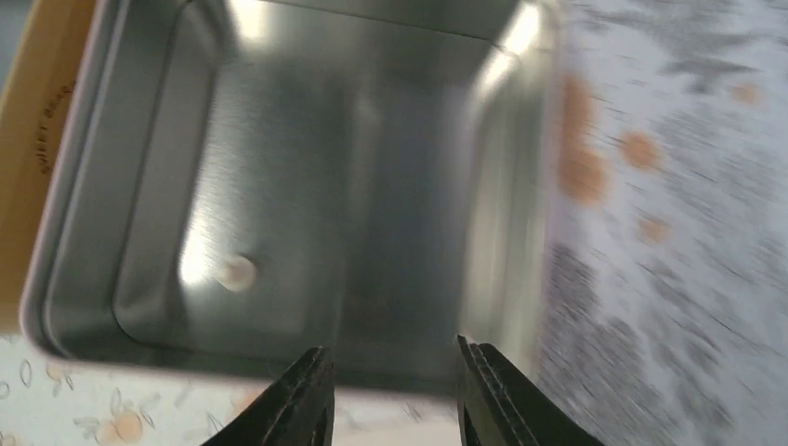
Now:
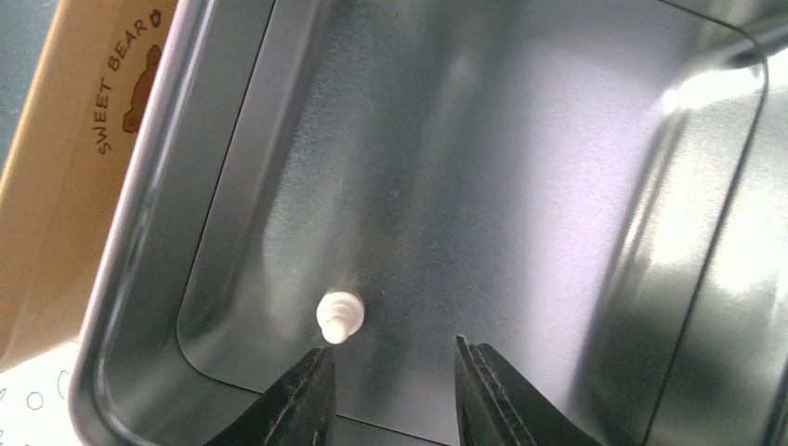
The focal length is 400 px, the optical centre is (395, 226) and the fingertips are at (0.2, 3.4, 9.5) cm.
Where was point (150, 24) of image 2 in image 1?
[72, 90]
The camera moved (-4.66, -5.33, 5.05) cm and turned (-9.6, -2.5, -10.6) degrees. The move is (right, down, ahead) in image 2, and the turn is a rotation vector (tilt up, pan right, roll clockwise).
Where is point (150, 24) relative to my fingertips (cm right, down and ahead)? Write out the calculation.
In image 1: (72, 90)
Lens distortion: small
With the camera's turn undone = (72, 90) rotated by (9.6, 2.5, 10.6) degrees = (111, -44)
Shift in y = -44 - 24 = -68 px
Pixels from centre = -44 - 226 = -270 px
Depth = (focal length * move down - pixels from centre * move ahead) / shift = (400 * (-5.33) - (-270) * 5.05) / (-68) = (-2132 - (-1363.5)) / (-68) = -768.5 / (-68) = 11.3 cm
Right of the camera = (x - centre x) * depth / focal length = (150 - 395) * 11.3 / 400 = -6.9 cm
Down from the camera = (y - centre y) * depth / focal length = (24 - 226) * 11.3 / 400 = -5.7 cm
Offset = (right, down, depth) - fingertips = (-6.9, -5.7, 11.3) - (0.2, 3.4, 9.5) = (-7.1, -9.1, 1.8) cm
Between the fingers? no
